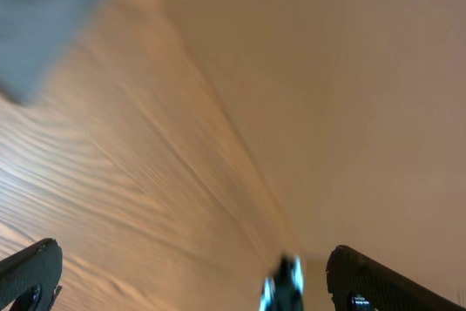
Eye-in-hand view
> Is the gripper currently to the right of the grey cloth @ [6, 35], so that it must move left?
Yep.
> From the fingertips, how far forward (along the gripper axis) is the grey cloth?
About 207 mm.
